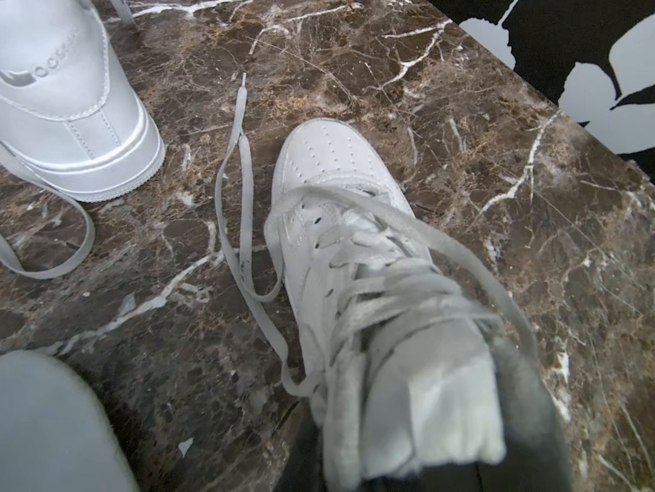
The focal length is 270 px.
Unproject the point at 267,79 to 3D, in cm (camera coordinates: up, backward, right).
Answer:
(14.8, -26.2, -5.6)

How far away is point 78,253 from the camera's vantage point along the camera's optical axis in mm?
176

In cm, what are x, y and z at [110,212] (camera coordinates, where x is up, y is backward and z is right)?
(2.1, -19.5, -14.7)

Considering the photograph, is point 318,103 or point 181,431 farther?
point 318,103

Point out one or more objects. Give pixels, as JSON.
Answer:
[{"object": "tongue", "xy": [431, 382]}]

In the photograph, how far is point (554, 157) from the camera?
0.923ft

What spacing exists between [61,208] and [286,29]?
25.7 cm

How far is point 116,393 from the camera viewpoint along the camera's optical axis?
0.159 meters

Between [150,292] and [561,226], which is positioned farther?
[561,226]

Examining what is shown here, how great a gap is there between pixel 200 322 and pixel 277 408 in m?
0.068

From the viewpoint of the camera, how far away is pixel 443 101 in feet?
0.945

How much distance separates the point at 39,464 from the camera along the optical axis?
0.136 meters

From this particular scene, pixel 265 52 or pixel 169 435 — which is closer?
pixel 169 435

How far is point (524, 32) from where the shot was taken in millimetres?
358

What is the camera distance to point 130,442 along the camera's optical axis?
0.153 metres

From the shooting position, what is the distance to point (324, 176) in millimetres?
157

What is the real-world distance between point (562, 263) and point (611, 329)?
58 millimetres

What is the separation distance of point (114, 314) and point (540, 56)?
1.779 feet
